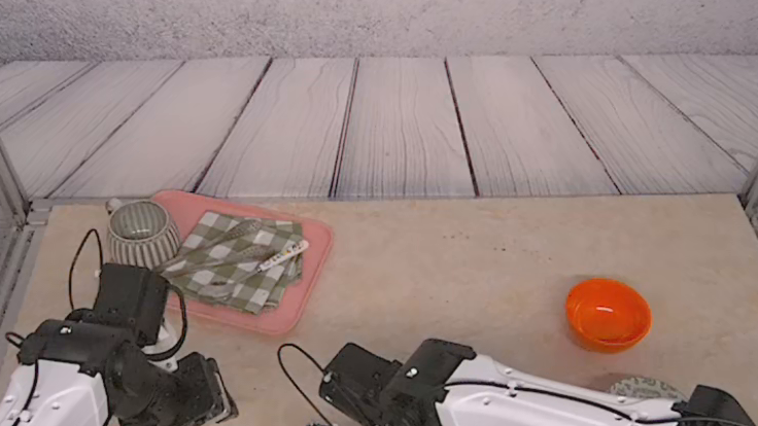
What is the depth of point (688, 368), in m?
1.04
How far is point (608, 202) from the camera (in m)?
1.25
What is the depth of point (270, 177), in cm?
123.9
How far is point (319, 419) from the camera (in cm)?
79.3
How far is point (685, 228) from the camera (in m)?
1.22
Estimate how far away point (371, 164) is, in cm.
122.0
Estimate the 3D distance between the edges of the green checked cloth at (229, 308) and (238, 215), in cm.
14.9
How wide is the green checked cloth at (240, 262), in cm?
18.0
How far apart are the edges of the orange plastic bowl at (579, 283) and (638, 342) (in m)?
0.11
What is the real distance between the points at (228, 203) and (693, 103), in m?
0.73
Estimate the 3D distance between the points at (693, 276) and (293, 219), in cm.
60.5
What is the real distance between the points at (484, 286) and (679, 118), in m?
0.39
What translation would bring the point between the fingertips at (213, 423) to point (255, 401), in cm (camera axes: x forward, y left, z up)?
16.8, -2.6, -0.7
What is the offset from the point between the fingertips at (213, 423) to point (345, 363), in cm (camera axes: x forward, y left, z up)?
-12.0, -14.3, 8.1
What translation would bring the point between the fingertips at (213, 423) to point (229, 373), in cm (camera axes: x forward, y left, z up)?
20.2, 1.3, 2.5
